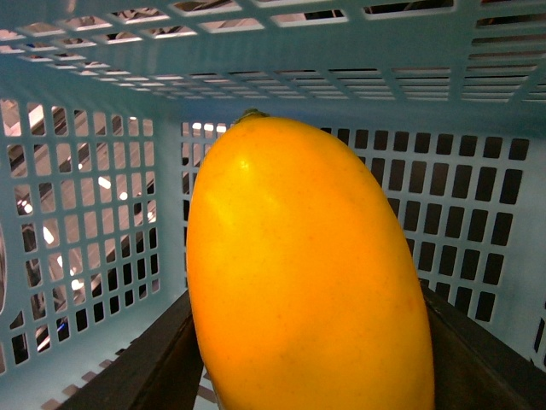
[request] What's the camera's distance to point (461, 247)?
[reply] ~0.245 m
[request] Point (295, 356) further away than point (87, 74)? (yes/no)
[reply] no
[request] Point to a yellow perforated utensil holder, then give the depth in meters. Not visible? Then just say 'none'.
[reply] none
